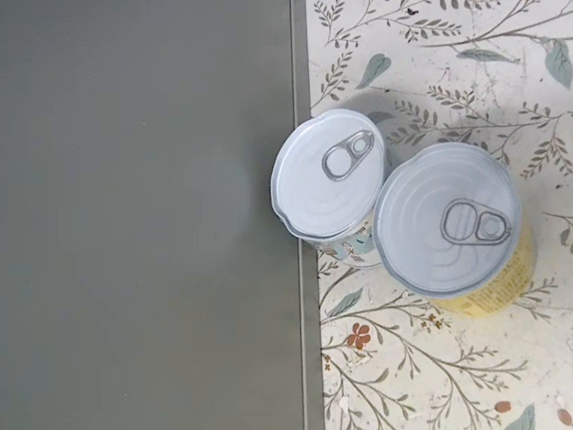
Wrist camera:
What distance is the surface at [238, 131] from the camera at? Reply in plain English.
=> About 29.8 cm from the camera.
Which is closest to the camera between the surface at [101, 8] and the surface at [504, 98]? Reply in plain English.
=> The surface at [101, 8].
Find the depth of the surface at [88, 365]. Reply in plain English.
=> I'd say 18.3 cm.
